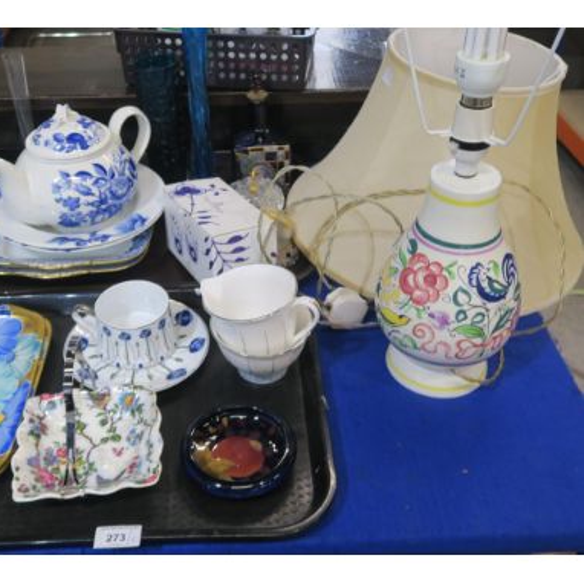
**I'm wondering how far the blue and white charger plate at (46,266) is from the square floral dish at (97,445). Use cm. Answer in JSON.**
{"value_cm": 30.9}

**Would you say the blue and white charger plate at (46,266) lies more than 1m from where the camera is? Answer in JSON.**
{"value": true}

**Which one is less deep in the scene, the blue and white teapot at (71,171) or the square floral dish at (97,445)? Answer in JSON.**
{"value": "square floral dish"}

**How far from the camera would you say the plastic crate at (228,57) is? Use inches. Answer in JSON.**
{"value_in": 60.0}

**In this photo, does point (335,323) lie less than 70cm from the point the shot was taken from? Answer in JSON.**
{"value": false}

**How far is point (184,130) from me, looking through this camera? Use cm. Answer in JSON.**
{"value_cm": 154.7}

